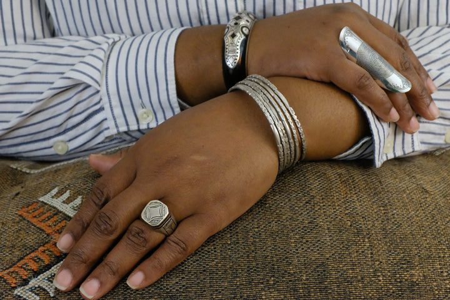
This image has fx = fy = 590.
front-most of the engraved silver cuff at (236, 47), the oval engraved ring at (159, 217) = oval engraved ring
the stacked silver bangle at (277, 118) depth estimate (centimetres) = 39
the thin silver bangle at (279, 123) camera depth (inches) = 15
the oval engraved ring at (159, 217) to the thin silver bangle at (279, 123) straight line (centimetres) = 10
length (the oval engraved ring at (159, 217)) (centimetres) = 2
